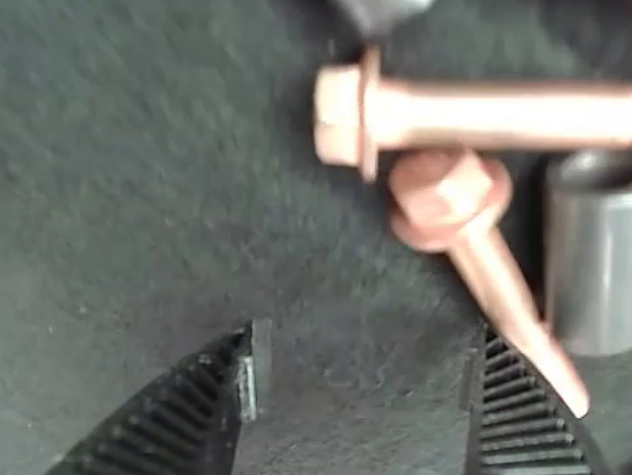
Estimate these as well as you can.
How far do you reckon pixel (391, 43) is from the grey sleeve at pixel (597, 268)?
Approx. 4.9 cm

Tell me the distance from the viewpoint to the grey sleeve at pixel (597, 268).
Approx. 10.0 cm

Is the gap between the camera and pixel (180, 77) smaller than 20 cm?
Yes

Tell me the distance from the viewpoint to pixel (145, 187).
Approx. 12.2 cm

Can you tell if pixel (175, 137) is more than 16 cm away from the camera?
No

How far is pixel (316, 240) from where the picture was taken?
Approx. 12.1 cm

